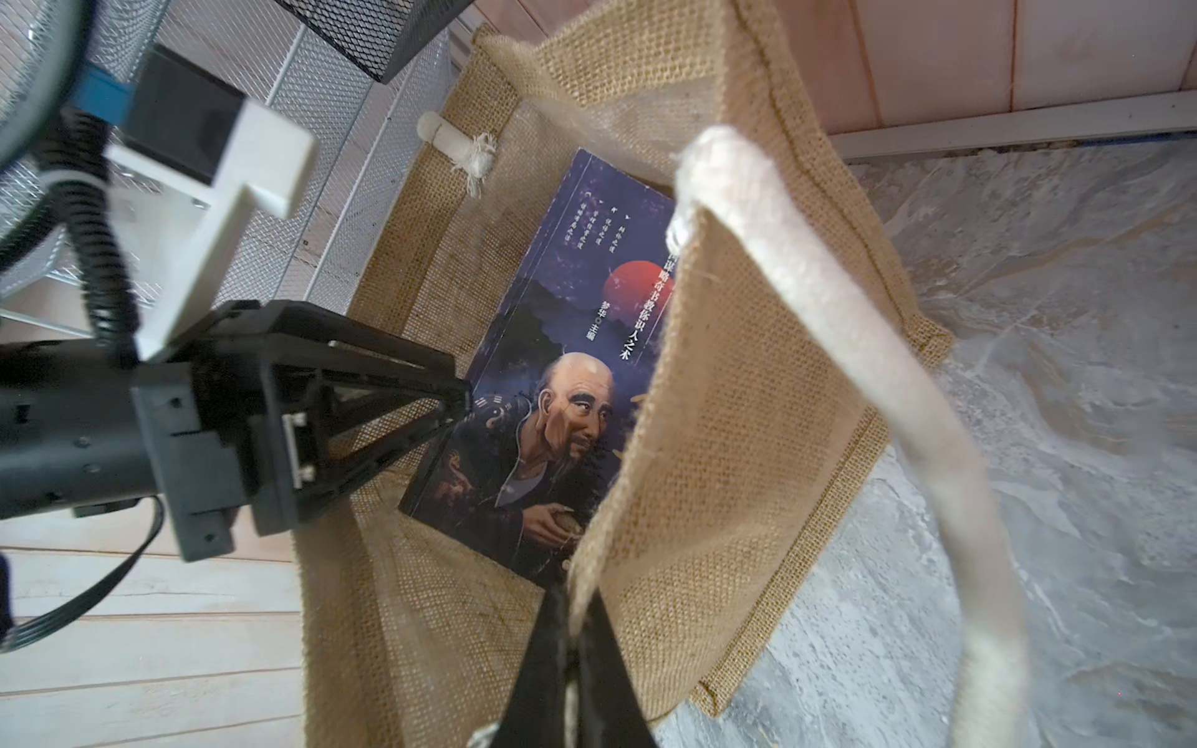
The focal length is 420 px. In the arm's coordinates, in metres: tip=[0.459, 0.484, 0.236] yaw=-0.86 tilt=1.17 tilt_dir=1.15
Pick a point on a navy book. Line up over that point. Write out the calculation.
Navy book: pixel (513, 481)
Going straight down, the gripper lands at: (852, 623)
Offset right in the picture ≈ -0.090 m
Offset up in the picture ≈ 0.054 m
Picture right, in the arm's axes = (cos(yaw), sin(yaw)) = (cos(-0.86), sin(-0.86)) = (0.652, -0.758)
Picture up, in the arm's axes = (-sin(yaw), cos(yaw)) = (0.758, 0.652)
Move = offset right · picture right + offset up · picture up = -0.090 · (0.652, -0.758) + 0.054 · (0.758, 0.652) = (-0.018, 0.103) m
New position = tip + move = (0.459, 0.484) + (-0.018, 0.103) = (0.441, 0.587) m
Length of the move = √((-0.018)² + 0.103²) = 0.105 m
Lined up to begin with (within 0.02 m)? 0.105 ≥ 0.02, so no
